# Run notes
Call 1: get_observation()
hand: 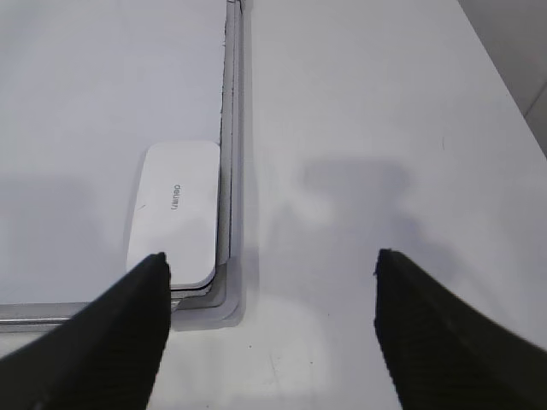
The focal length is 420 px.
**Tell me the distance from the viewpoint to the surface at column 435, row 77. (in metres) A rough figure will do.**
approximately 0.47 m

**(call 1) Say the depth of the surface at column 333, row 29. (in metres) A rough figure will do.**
approximately 0.52 m

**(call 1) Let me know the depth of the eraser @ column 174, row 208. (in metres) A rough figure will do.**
approximately 0.31 m

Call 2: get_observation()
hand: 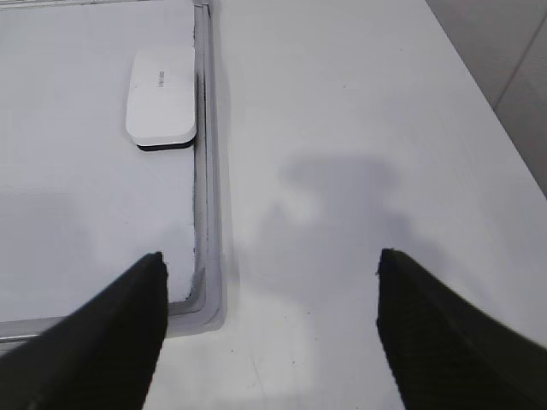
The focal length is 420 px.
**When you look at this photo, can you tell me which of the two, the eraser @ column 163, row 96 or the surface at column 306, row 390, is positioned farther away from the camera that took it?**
the eraser @ column 163, row 96

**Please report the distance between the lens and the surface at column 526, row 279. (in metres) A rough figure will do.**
approximately 0.33 m

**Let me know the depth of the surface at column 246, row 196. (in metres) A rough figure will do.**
approximately 0.37 m

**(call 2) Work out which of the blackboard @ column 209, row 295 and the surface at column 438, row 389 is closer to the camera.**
the surface at column 438, row 389

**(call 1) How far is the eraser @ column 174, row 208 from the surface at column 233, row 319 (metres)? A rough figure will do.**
approximately 0.09 m

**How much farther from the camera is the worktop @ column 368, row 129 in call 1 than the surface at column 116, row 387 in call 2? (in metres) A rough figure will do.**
0.33 m

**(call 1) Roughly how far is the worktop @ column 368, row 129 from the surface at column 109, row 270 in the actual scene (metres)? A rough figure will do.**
approximately 0.27 m

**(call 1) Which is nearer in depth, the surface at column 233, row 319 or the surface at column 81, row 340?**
the surface at column 81, row 340

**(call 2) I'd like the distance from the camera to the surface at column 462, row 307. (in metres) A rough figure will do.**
approximately 0.09 m

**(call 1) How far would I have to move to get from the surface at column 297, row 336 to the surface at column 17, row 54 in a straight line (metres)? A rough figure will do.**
approximately 0.44 m

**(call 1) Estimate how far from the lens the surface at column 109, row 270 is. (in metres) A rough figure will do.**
approximately 0.32 m

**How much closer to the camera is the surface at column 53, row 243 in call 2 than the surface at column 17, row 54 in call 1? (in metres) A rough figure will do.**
0.14 m

